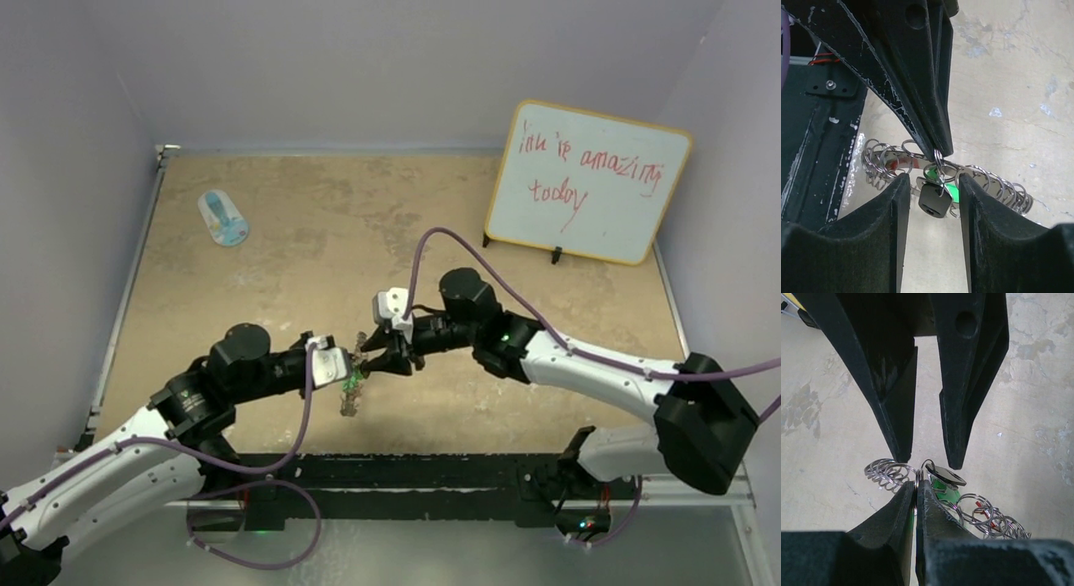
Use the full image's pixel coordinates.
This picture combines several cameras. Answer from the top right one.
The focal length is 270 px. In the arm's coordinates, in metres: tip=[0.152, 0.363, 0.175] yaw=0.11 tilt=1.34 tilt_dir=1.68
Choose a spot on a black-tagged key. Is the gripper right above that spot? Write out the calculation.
Black-tagged key: pixel (932, 201)
Where the gripper would land: (934, 195)
Offset right in the picture ~ -0.001 m
Offset up in the picture ~ -0.003 m
Picture right, in the arm's axes = (cos(yaw), sin(yaw)) = (cos(0.11), sin(0.11)) = (0.994, 0.110)
Picture up, in the arm's axes = (-sin(yaw), cos(yaw)) = (-0.110, 0.994)
Move = offset right * picture right + offset up * picture up = -0.001 * (0.994, 0.110) + (-0.003) * (-0.110, 0.994) = (-0.001, -0.003) m
New position = tip + move = (0.152, 0.363) + (-0.001, -0.003) = (0.151, 0.360) m
Length of the move = sqrt((-0.001)**2 + (-0.003)**2) = 0.003 m
Lined up (within 0.02 m)? 0.003 < 0.02, so yes
